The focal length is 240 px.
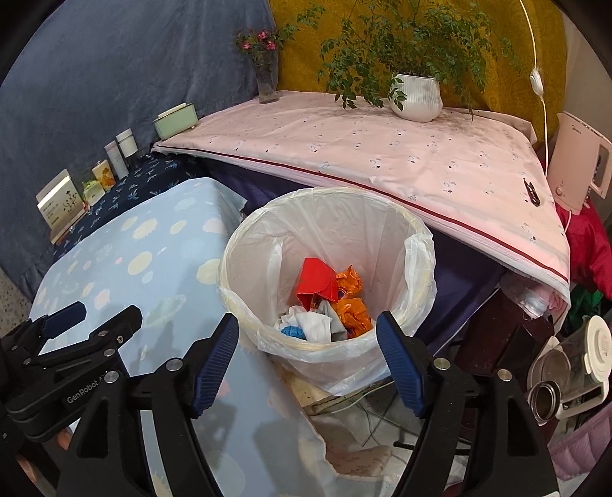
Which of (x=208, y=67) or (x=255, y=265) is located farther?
(x=208, y=67)

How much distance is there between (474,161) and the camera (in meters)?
0.35

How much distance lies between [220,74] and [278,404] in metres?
1.35

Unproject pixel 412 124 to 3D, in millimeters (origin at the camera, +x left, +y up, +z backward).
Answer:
(-281, 358, -520)

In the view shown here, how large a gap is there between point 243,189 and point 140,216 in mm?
450

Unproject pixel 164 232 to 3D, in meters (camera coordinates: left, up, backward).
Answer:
(0.256, 0.044, -0.368)

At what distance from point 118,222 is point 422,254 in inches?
24.77

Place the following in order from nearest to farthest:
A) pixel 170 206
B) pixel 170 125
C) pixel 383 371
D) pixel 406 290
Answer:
pixel 406 290 → pixel 383 371 → pixel 170 206 → pixel 170 125

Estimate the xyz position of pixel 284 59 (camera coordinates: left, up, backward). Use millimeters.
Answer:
(116, 1000, -886)

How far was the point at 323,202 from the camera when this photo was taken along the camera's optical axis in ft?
1.19

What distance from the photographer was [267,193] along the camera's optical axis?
0.76 metres

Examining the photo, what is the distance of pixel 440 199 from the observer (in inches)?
10.63

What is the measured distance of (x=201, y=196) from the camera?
436mm

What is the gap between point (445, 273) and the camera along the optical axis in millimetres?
501

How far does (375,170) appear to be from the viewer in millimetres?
336

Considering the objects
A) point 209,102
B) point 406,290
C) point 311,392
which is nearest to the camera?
point 406,290

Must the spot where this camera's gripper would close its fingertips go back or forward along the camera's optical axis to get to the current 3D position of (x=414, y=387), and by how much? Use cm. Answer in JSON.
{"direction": "back", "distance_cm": 6.3}

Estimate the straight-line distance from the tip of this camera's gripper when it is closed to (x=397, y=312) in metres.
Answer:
0.11

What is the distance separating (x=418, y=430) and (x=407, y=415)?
0.263 feet

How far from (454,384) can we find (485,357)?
516 mm

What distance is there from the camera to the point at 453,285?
50.6 centimetres

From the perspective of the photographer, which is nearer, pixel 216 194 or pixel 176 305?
pixel 176 305

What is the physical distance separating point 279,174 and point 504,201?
1.299ft

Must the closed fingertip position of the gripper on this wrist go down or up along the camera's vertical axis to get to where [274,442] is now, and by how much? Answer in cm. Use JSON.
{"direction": "down", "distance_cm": 11.8}

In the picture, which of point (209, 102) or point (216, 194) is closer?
point (216, 194)

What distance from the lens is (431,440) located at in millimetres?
41

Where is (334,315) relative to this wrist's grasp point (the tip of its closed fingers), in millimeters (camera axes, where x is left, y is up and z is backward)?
(-38, -50, -213)
